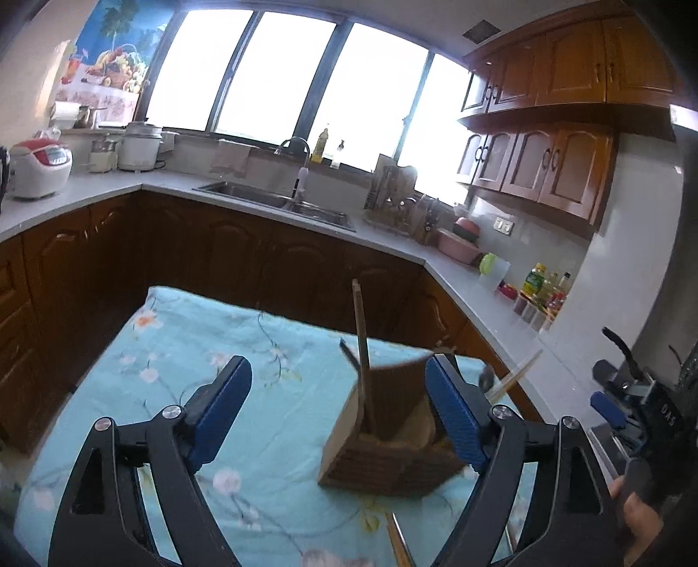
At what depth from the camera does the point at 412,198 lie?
1514 millimetres

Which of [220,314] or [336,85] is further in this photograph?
[336,85]

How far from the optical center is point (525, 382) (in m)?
0.493

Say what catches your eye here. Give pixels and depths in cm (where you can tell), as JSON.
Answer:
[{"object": "dish rack", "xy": [400, 205], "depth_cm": 144.3}, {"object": "grey L-shaped counter", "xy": [391, 235]}, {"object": "sink", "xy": [280, 201]}, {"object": "floral blue cloth", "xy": [183, 349], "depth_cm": 35.6}, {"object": "brown wooden utensil holder", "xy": [387, 441], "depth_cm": 20.6}, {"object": "wooden stick", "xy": [361, 332], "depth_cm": 20.7}]

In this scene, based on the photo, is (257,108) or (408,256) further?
(257,108)

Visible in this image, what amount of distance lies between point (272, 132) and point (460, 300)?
1.549m

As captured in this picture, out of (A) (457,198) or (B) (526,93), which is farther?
(A) (457,198)

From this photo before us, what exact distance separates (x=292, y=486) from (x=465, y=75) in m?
2.389

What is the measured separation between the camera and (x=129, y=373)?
10.66 inches

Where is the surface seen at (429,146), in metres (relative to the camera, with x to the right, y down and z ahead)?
(0.657, -0.993, 1.638)

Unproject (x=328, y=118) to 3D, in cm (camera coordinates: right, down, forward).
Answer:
(-5.2, -111.5, 154.1)

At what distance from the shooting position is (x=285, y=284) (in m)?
1.230

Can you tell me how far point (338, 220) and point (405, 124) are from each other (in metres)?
0.920

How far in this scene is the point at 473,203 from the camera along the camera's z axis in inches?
69.45

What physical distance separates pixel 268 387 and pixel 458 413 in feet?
1.072

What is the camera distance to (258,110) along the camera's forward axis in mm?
1488

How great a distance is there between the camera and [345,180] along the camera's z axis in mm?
1578

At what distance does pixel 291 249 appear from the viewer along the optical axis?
116.7cm
